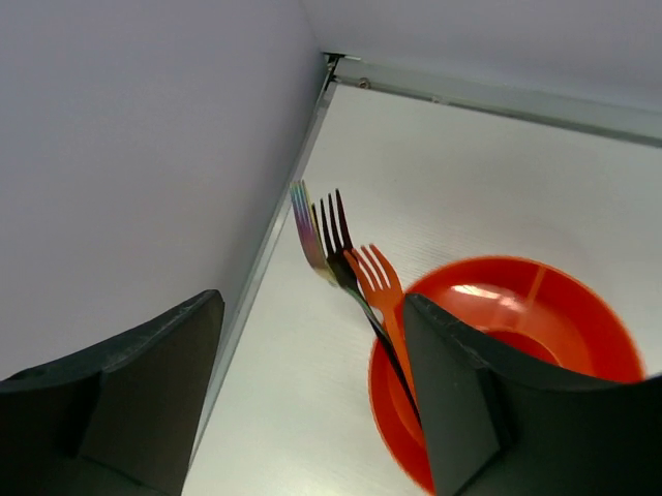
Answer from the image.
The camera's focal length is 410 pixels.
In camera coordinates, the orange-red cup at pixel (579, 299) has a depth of 0.237 metres.
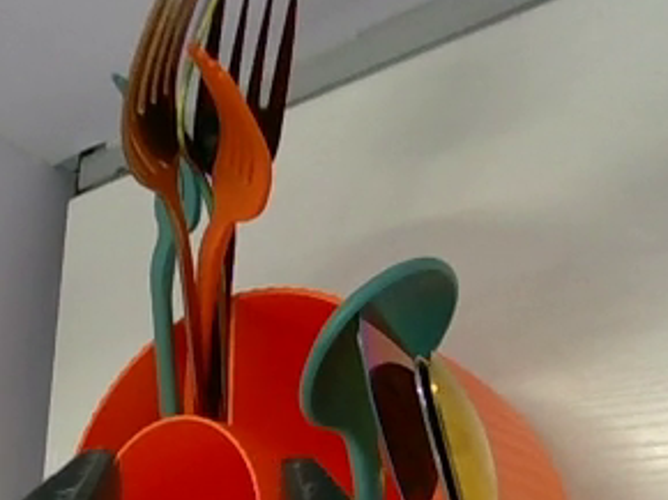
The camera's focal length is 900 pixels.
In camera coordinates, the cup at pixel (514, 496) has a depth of 0.228 metres.
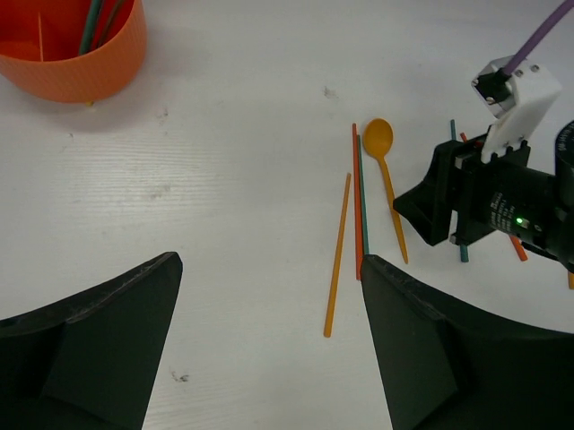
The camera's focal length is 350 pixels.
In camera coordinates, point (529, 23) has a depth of 0.519 metres.
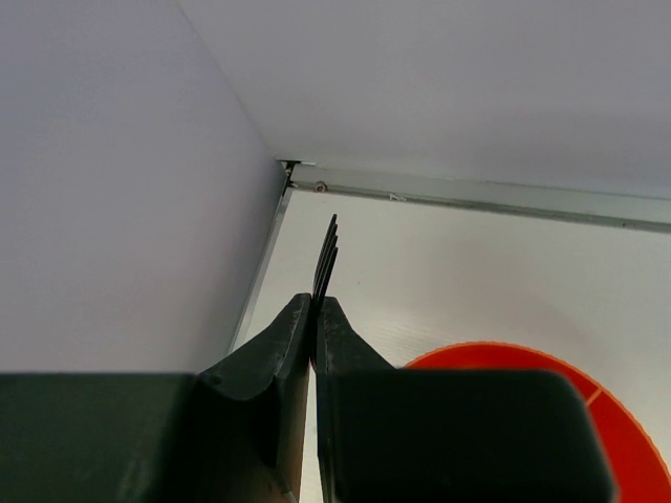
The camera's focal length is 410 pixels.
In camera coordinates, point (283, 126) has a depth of 0.372 metres.
